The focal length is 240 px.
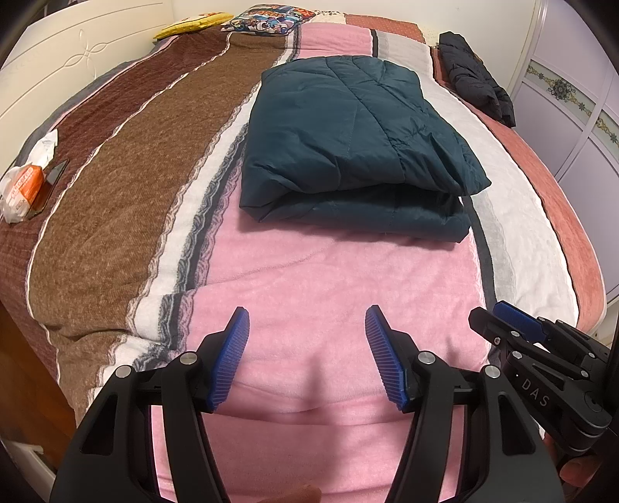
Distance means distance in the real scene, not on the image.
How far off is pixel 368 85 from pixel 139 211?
0.31 metres

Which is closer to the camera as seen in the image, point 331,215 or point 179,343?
point 179,343

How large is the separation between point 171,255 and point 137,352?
0.10 meters

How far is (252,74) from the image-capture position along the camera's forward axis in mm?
510

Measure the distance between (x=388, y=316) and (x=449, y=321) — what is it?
0.239 feet

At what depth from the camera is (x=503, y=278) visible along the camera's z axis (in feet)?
0.79

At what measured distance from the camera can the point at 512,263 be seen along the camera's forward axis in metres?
0.25

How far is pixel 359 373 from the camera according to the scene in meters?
0.18

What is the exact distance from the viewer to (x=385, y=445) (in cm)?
14.9

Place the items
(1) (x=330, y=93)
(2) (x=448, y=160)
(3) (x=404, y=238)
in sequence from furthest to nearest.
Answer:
(3) (x=404, y=238) > (1) (x=330, y=93) > (2) (x=448, y=160)

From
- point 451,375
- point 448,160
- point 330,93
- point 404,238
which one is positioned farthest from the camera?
point 404,238

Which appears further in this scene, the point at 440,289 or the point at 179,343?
the point at 440,289

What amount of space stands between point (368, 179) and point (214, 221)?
163 mm

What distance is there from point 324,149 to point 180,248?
0.17 m

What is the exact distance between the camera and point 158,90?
44.6 centimetres

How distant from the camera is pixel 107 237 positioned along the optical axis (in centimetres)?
21.6

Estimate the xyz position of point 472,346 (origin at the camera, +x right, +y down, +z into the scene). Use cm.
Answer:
(17.6, 9.8, 19.9)

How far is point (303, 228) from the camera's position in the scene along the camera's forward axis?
0.833 feet

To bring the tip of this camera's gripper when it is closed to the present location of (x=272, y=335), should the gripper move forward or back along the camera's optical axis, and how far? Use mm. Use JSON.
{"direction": "forward", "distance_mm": 66}

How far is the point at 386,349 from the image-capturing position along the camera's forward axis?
0.275 feet

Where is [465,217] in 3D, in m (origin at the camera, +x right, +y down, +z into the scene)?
(0.183, -0.043, 0.234)

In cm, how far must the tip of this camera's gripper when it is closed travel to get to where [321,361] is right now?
8.1

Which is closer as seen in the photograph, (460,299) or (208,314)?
(208,314)

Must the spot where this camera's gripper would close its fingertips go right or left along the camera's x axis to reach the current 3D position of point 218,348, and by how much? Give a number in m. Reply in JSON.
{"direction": "left", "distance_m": 0.033}

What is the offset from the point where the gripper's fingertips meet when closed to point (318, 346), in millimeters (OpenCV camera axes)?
(9, 44, 64)

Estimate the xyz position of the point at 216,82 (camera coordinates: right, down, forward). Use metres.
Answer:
(-0.230, -0.434, 0.465)

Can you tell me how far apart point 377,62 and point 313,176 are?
0.23m
